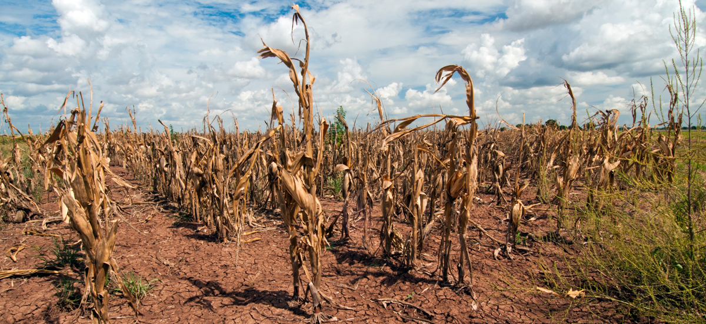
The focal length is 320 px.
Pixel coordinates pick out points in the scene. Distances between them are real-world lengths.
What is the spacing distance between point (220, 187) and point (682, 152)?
4.19m

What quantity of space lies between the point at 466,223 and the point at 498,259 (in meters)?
1.25

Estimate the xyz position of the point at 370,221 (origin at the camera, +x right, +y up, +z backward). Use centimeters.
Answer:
(19, -66, -357)

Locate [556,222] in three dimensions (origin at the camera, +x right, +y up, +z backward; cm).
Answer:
(277, -82, -434)

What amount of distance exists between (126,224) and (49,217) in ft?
3.37

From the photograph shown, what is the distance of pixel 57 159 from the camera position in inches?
77.2

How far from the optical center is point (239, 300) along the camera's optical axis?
2.67 m

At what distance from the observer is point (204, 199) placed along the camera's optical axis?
4168 millimetres

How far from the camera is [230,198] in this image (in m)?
4.18

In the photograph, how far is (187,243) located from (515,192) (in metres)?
3.72

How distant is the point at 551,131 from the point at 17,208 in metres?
12.5

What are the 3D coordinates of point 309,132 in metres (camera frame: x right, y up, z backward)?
(-0.28, 0.19, -2.04)

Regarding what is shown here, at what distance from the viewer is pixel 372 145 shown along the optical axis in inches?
233

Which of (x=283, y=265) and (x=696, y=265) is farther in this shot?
(x=283, y=265)

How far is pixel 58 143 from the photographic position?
1.91 m

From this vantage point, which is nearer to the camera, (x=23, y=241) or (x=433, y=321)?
(x=433, y=321)

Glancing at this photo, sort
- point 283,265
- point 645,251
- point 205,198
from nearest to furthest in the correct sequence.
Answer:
point 645,251 → point 283,265 → point 205,198

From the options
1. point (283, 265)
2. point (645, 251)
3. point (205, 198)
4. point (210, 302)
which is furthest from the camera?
point (205, 198)

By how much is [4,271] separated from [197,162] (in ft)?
6.14

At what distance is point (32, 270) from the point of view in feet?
9.57

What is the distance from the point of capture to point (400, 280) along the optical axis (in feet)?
9.69

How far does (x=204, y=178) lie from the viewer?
146 inches

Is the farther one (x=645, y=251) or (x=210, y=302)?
(x=210, y=302)
